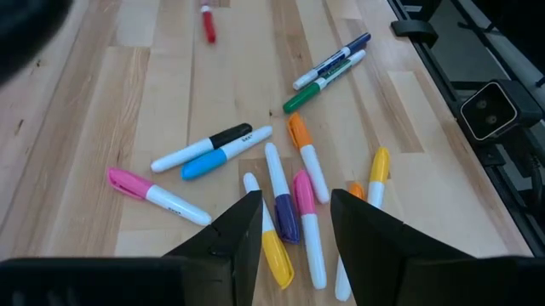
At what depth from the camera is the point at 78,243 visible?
187 mm

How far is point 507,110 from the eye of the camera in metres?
0.238

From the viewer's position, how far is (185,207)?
0.655ft

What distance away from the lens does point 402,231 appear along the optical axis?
0.231 feet

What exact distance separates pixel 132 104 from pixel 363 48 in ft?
0.879

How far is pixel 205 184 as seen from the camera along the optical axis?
0.723 ft

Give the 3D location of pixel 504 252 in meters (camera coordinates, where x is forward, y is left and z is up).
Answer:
(0.219, -0.185, -0.078)

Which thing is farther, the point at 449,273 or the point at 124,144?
the point at 124,144

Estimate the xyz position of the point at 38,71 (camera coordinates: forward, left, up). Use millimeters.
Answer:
(262, 226, 81)

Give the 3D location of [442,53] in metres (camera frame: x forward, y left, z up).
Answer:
(1.755, -1.081, 0.660)

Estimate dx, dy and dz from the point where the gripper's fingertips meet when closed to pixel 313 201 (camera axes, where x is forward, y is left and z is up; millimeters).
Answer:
(104, -20, -16)

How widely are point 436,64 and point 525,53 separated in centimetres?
205.3

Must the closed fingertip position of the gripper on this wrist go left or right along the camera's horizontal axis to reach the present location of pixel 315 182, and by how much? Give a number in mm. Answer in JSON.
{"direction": "right", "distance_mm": 23}

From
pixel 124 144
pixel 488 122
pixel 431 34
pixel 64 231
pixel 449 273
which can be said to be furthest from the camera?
pixel 431 34

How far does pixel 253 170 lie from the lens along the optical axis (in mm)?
232

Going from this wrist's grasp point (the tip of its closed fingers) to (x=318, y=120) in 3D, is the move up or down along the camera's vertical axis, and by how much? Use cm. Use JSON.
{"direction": "up", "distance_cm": 5.4}

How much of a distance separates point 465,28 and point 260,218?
97.74 inches

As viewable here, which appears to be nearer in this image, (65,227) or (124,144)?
(65,227)

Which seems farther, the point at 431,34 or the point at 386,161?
the point at 431,34

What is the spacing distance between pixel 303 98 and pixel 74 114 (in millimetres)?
209

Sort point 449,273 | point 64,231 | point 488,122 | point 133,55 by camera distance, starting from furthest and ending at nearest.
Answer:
point 133,55 → point 488,122 → point 64,231 → point 449,273

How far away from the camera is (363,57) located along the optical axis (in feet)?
1.076

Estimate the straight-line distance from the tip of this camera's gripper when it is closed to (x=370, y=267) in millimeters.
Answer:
41

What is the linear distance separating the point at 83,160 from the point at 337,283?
21.7 centimetres

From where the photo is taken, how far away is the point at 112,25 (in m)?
0.309

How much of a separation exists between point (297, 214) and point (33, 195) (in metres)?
0.196

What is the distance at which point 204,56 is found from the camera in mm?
298
